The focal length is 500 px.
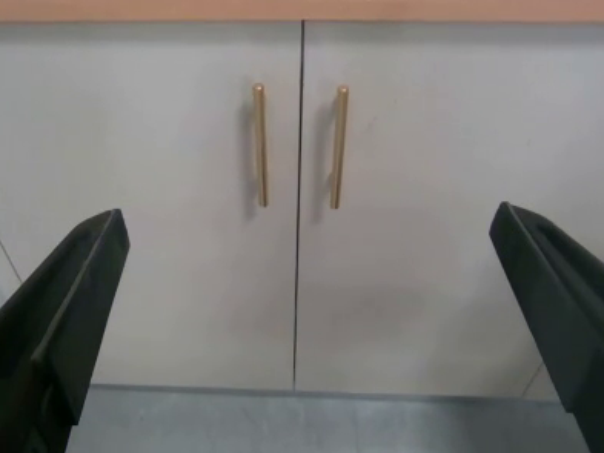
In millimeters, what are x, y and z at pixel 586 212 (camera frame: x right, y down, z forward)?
(347, -16, 629)

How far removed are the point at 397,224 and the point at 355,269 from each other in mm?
97

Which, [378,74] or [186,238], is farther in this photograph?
[186,238]

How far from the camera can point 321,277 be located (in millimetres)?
714

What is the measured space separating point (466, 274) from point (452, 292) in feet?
0.140

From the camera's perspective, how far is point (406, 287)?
728mm

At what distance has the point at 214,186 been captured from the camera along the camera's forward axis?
601 mm

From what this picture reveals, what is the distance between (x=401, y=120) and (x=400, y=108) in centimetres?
1.5

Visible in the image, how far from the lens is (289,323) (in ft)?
2.593

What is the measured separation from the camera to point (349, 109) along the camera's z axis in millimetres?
529

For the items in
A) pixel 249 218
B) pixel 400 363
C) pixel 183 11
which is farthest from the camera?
pixel 400 363

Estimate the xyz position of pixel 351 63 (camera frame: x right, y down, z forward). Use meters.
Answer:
(0.047, -0.157, 0.493)

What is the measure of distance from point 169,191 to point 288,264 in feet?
0.637

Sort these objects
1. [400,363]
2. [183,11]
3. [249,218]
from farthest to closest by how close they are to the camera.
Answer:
[400,363], [249,218], [183,11]

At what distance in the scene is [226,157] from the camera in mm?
571

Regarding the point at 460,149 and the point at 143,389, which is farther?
the point at 143,389

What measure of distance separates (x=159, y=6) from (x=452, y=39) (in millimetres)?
271

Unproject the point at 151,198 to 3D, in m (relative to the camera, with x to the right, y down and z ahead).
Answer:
(-0.188, -0.034, 0.615)

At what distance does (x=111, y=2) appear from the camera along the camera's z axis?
0.461 m

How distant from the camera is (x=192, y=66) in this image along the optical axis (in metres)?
0.491

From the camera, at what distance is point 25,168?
58.2 centimetres

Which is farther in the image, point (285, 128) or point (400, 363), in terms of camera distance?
point (400, 363)

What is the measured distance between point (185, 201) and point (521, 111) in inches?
15.43
